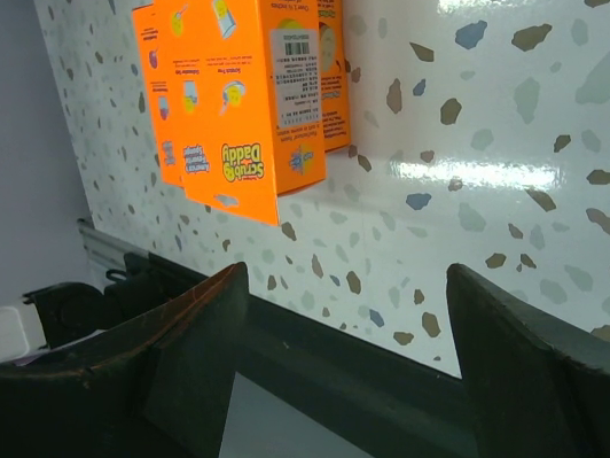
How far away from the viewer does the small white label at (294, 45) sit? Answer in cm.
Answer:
23.4 cm
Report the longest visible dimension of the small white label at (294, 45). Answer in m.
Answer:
0.049 m
